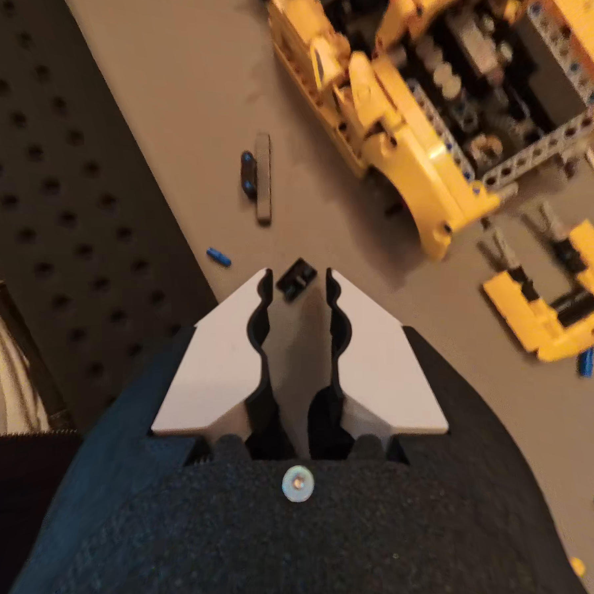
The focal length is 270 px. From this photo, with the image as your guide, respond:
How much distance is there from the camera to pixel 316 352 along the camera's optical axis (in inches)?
6.72

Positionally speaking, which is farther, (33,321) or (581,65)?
(33,321)

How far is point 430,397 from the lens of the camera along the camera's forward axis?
0.07 m

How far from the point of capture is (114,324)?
155mm

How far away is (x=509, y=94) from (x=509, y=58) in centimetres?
2.3

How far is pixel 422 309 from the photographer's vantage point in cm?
16.5

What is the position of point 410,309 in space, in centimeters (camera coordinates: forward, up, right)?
(16.6, -0.8, 7.2)

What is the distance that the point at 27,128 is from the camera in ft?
0.52

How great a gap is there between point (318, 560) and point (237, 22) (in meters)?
0.26

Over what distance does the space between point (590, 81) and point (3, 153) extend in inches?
11.88

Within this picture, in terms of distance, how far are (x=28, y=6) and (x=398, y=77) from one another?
221mm

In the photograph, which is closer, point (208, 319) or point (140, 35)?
point (208, 319)

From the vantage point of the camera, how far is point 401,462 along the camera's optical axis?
0.06 meters

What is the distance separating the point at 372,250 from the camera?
16.8cm

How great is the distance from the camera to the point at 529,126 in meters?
0.14

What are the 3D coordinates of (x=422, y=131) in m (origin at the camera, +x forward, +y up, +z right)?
(0.119, 0.074, 0.057)

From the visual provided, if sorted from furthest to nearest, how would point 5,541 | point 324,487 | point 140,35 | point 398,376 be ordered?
point 140,35 > point 5,541 > point 398,376 > point 324,487

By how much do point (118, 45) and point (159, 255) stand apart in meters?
0.14

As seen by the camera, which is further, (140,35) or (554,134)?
(140,35)

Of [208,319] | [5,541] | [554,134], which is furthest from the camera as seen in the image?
[5,541]

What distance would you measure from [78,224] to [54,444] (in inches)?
5.29

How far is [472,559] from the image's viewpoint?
1.56 inches

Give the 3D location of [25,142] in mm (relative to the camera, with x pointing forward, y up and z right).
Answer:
(158, 89, -155)
